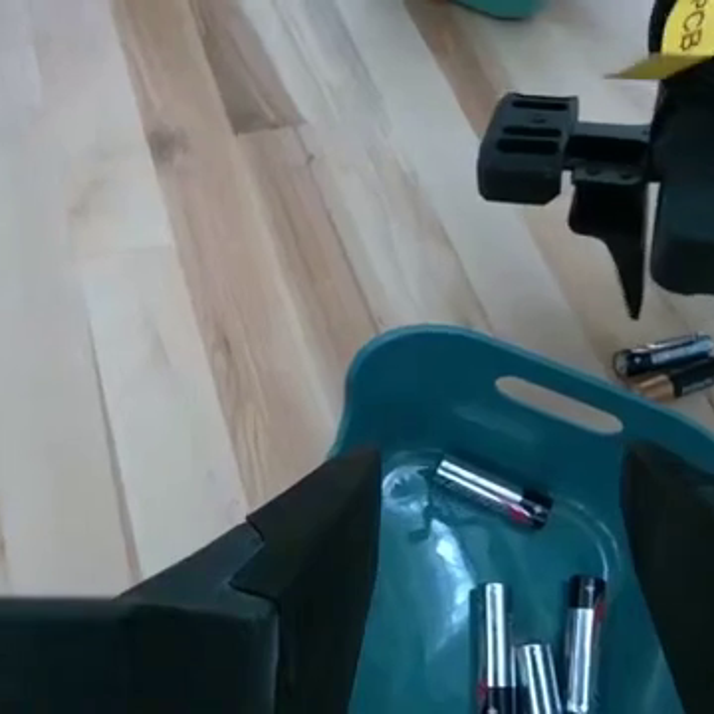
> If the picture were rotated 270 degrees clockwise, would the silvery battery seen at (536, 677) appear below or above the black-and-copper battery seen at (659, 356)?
below
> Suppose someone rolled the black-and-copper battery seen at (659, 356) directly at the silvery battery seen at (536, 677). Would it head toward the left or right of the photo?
left
